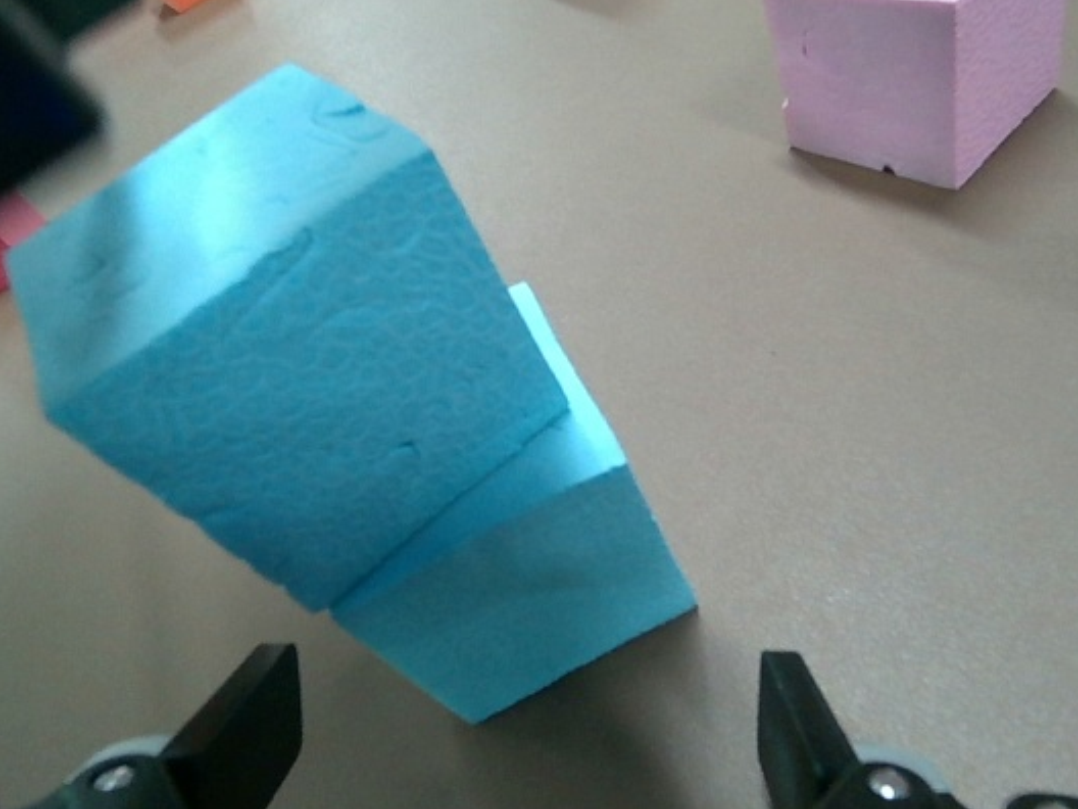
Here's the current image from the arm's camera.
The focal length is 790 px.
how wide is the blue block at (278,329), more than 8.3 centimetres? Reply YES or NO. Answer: NO
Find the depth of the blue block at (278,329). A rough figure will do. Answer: 4 inches
